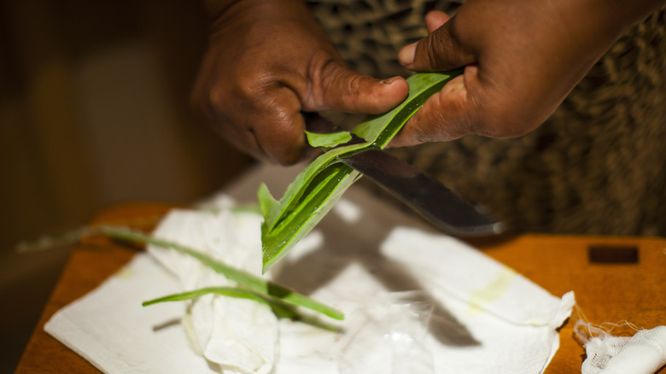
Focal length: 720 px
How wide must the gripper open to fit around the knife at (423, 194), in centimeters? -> 2.2
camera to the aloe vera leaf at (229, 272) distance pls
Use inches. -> 21.2
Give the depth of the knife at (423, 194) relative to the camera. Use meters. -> 0.441
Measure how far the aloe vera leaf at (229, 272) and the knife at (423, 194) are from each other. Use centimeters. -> 17.5
